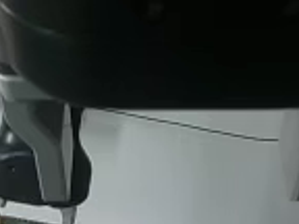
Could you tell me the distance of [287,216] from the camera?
4.146ft

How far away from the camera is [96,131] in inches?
47.72

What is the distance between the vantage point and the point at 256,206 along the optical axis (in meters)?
1.25

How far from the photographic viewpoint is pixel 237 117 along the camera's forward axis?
1250 mm

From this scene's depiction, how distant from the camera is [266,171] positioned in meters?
1.25

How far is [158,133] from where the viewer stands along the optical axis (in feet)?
4.03

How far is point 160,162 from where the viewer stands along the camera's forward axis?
1226 mm

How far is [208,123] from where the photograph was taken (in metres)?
1.24
